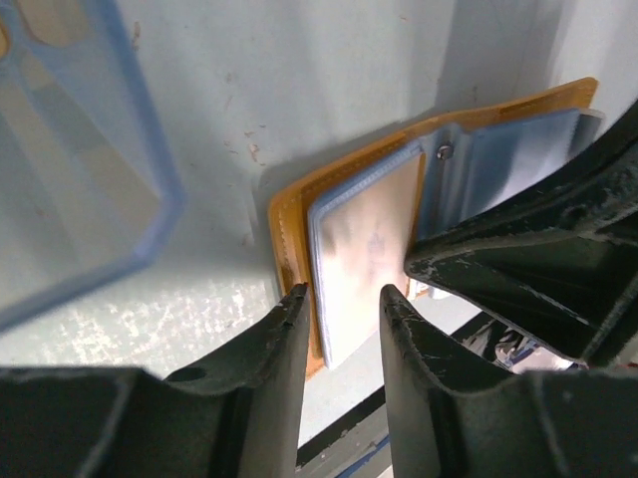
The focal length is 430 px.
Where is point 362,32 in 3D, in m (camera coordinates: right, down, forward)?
(0.012, -0.058, 0.118)

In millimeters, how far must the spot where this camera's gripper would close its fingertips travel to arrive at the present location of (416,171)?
55

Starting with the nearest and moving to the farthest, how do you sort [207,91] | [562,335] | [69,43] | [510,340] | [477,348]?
1. [69,43]
2. [207,91]
3. [562,335]
4. [477,348]
5. [510,340]

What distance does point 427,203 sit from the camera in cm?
17.7

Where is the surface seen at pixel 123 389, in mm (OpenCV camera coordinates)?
(-15, 12, 34)

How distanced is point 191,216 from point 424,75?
3.52 inches

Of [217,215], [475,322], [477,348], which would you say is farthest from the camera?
[477,348]

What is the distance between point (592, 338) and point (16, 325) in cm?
17.3

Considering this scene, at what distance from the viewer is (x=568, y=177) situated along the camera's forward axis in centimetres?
14.1

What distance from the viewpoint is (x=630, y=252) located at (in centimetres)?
12.6

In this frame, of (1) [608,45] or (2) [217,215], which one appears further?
(1) [608,45]

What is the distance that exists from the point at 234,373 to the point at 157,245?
5.3cm

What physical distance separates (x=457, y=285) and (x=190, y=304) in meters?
0.11

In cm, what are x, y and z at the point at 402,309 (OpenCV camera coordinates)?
(2.2, 1.9, 11.4)

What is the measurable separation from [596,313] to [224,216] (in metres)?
0.13

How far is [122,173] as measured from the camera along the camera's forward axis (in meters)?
0.10

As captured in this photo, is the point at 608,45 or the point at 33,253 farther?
the point at 608,45

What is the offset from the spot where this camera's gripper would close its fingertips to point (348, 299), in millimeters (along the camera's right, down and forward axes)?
(3, 5, 24)

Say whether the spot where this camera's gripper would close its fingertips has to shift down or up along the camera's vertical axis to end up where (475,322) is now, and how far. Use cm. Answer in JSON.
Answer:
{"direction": "down", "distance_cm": 4.4}

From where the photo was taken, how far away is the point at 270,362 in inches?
3.21

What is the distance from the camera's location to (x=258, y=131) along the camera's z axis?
11.6cm

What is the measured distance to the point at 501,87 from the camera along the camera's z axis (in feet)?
0.58

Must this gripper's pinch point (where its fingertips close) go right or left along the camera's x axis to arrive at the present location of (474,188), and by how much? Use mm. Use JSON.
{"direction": "right", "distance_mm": 54}

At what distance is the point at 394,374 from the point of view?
9.5 cm

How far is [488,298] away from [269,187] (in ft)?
0.35

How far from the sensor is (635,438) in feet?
0.10

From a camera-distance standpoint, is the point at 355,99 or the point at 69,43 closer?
the point at 69,43
